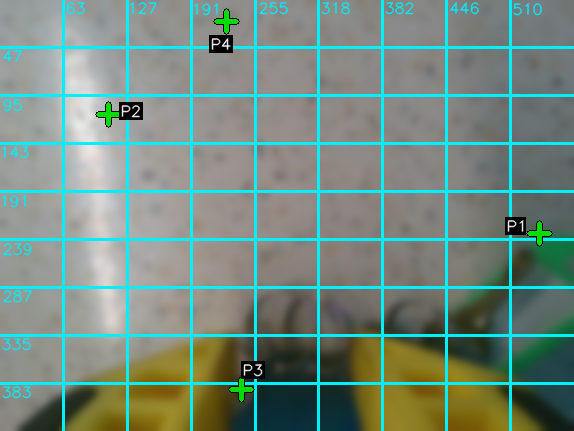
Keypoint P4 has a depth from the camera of 10.2 centimeters.
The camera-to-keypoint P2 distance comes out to 10.4 centimeters.
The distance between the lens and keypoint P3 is 10.4 centimeters.
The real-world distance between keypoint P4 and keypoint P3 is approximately 10.8 centimeters.
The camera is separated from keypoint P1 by 10.3 centimeters.
